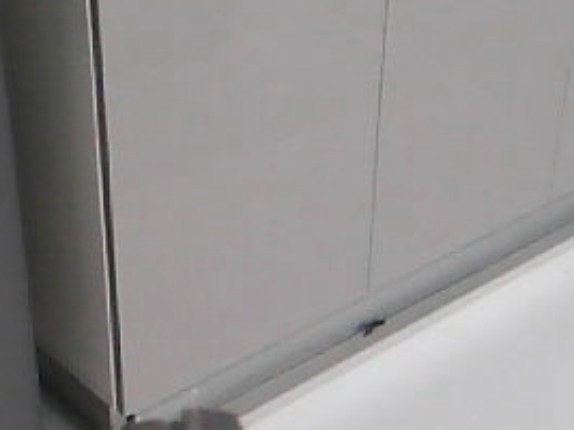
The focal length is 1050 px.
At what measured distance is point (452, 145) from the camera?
172.3cm

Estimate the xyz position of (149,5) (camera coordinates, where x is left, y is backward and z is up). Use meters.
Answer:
(0.154, -1.169, 0.236)

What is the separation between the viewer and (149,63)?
119.9 cm

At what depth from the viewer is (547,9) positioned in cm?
180.0

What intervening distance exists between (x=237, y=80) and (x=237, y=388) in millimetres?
466

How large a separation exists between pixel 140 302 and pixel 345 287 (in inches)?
16.55

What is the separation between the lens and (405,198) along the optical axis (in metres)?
1.677

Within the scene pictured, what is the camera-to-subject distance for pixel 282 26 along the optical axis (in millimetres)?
1334

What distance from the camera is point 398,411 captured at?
1.488m

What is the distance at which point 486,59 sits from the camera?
5.623ft

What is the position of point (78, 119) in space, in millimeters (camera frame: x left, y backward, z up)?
(243, -1208, 112)

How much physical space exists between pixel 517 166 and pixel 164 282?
0.810 m

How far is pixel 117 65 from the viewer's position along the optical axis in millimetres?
1166

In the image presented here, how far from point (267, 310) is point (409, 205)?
32.2 centimetres

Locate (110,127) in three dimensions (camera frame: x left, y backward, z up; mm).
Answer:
(201, -1189, 100)

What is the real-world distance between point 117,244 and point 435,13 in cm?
61.4

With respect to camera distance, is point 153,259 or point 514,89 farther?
point 514,89

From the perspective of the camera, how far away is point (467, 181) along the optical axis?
1797 mm

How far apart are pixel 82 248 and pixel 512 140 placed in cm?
86.9
